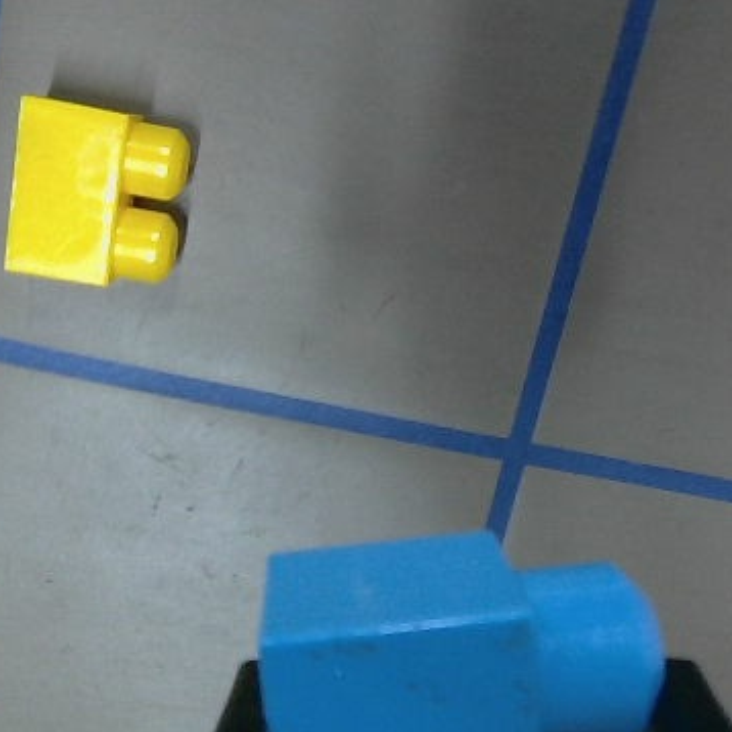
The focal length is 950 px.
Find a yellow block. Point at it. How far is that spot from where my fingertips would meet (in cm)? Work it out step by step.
Where the fingertips would meet: pixel (475, 701), depth ≈ 16.0 cm
Yellow block: pixel (84, 158), depth ≈ 33.7 cm
Forward = object depth - fingertip depth = 33.7 - 16.0 = 17.7 cm
Right of the fingertips ≈ -12.5 cm
Down from the fingertips ≈ -13.0 cm
Distance = sqrt(forward^2 + right^2 + down^2) = sqrt(17.7^2 + (-12.5)^2 + (-13.0)^2) = 25.3 cm
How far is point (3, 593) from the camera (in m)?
0.408
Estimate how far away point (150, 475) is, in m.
0.399
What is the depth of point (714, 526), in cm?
42.2
